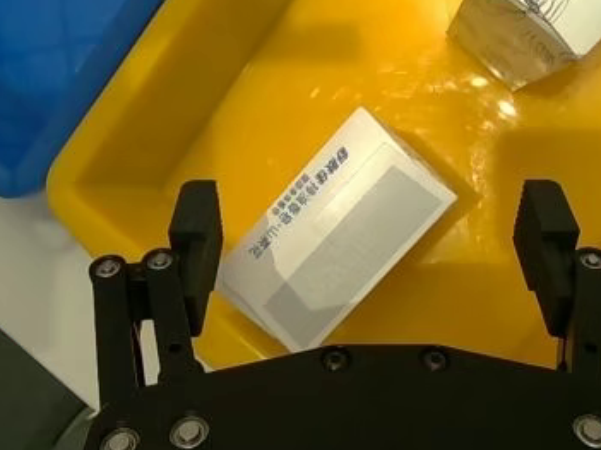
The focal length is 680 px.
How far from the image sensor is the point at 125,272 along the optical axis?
0.153 m

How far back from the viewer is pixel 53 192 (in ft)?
0.754

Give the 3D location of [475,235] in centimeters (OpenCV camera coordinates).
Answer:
(6.9, 0.4, 26.5)

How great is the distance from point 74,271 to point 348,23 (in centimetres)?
15.9

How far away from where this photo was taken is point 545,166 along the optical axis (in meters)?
0.256

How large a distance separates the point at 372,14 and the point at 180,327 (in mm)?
170

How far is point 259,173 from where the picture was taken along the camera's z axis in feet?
0.924

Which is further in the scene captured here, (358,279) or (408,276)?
(408,276)

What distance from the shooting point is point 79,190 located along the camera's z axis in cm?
23.1

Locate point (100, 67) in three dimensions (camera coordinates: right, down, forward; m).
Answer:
(-0.069, -0.054, 0.230)

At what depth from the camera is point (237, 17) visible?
0.247 m

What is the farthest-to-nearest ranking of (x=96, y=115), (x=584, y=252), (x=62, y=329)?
(x=62, y=329)
(x=96, y=115)
(x=584, y=252)

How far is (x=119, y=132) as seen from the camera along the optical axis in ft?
0.775

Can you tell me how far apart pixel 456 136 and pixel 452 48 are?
35 millimetres

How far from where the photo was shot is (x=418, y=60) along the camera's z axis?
0.864 ft

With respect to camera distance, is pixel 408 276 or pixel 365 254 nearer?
pixel 365 254

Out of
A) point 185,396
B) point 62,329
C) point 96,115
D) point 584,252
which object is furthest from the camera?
point 62,329

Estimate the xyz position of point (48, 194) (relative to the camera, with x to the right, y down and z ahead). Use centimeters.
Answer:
(-8.5, -1.1, 23.1)

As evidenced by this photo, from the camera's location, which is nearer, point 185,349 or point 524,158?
point 185,349

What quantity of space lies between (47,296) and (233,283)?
163mm

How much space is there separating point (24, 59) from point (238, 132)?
10.9 centimetres

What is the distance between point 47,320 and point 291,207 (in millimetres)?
183

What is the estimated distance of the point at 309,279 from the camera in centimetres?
16.8
